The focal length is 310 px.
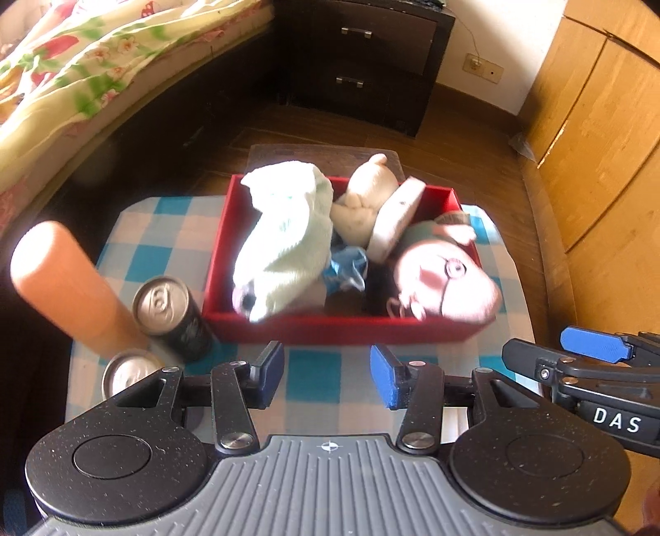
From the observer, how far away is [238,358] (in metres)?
0.304

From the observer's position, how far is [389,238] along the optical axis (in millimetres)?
277

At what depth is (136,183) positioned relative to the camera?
519mm

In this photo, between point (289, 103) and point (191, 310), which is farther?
point (289, 103)

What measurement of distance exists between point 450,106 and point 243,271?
4.350 ft

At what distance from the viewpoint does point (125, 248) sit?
1.145ft

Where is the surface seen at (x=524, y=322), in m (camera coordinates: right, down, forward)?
(0.266, 0.059, 0.359)

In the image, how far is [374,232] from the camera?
0.920 ft

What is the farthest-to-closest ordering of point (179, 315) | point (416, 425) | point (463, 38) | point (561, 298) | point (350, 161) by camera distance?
point (463, 38) > point (561, 298) > point (350, 161) > point (179, 315) > point (416, 425)

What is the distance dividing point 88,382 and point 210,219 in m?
0.263

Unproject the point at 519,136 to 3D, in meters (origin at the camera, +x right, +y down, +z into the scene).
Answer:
(0.803, -0.602, 1.018)

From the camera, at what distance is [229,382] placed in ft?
0.286

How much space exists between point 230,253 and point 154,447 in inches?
11.18

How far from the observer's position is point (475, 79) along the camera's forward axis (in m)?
1.013

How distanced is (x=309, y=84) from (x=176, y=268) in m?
0.886

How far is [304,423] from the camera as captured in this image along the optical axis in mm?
279

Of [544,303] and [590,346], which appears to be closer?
[590,346]

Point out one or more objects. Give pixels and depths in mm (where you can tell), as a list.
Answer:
- red box (330, 327): 273 mm
- beige sponge block (396, 218): 266 mm
- pink pig plush (445, 284): 253 mm
- floral quilt (82, 74)
- dark nightstand (364, 62): 794 mm
- orange cylinder (67, 284): 152 mm
